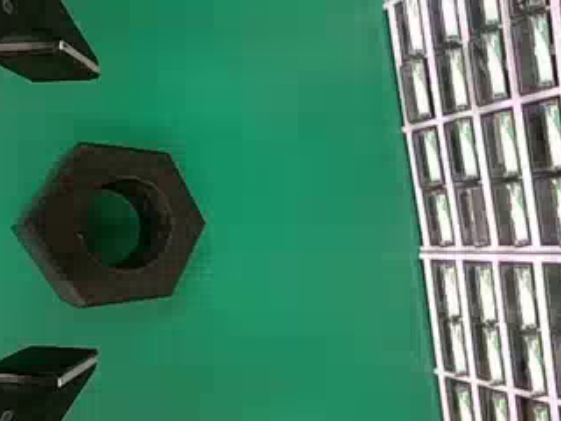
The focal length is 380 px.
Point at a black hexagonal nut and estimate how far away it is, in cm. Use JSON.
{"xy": [135, 172], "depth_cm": 21.2}
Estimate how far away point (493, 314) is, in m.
0.446
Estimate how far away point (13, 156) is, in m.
0.217
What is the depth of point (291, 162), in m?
0.363
